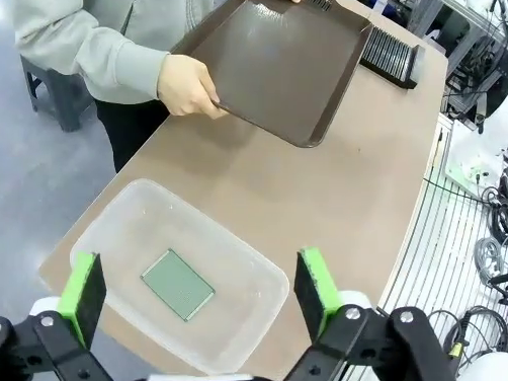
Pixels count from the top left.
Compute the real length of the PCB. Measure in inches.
4.6 in.
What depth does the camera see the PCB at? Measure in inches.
25.3 in.
